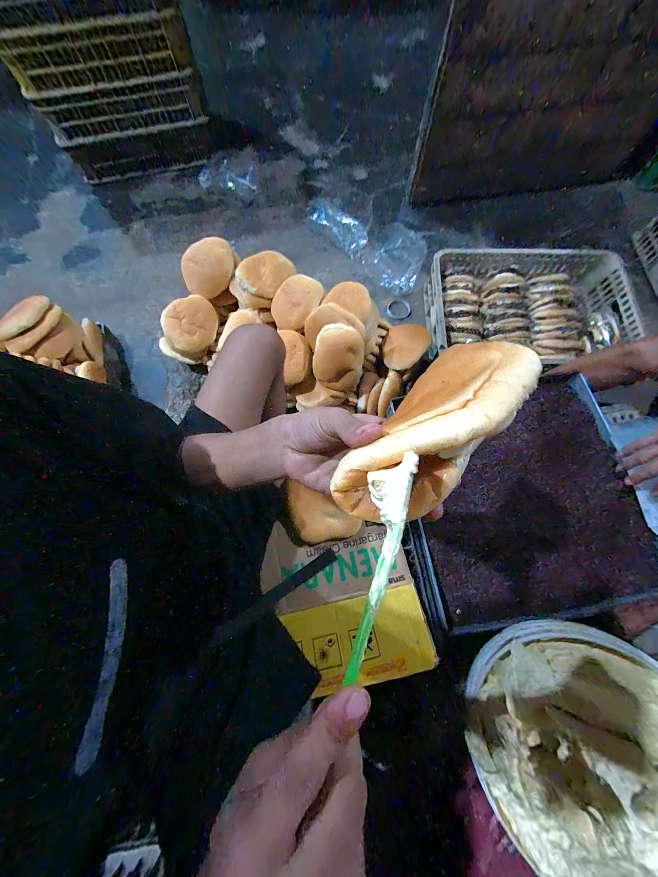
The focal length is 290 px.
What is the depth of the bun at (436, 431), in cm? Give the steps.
Edges: (523, 346), (359, 520)
True size ~ 13.3 cm
Apparent size = sqrt((523 - 359)**2 + (520 - 346)**2) = 239 px
Depth = focal length * true size / apparent size = 290 * 13.3 / 239 = 16.1 cm
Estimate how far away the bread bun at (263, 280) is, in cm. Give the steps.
Edges: (280, 253), (240, 306)
True size ~ 20.3 cm
Apparent size = sqrt((280 - 240)**2 + (306 - 253)**2) = 66 px
Depth = focal length * true size / apparent size = 290 * 20.3 / 66 = 89.2 cm
